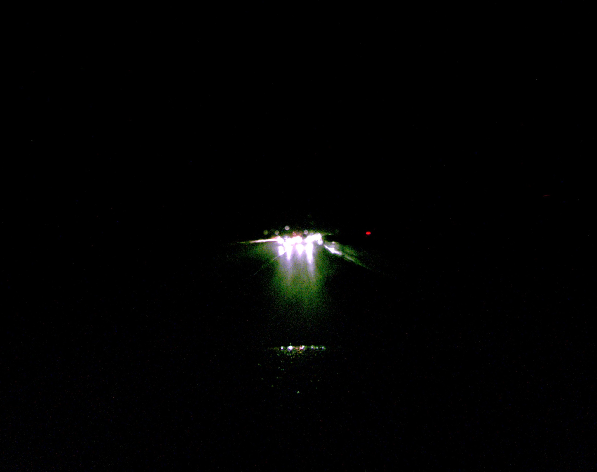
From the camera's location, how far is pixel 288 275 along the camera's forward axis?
9.10 meters

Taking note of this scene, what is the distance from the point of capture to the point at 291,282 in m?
7.51

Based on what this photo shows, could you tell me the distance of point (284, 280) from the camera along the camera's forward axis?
804cm

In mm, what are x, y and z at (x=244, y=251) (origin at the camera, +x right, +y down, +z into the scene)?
(-6539, 1525, 25052)

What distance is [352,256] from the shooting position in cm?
1309

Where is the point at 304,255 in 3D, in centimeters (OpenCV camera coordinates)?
(44, 142, 1758)

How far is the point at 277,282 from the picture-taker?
7.77 meters

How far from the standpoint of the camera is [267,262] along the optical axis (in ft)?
44.0

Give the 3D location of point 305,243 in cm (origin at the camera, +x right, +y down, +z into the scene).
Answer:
(129, 102, 4356)

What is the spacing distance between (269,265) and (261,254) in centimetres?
835

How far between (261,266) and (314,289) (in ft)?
36.4

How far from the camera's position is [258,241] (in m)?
54.2

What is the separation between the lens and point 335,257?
15.0 m

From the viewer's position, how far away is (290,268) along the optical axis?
11026mm
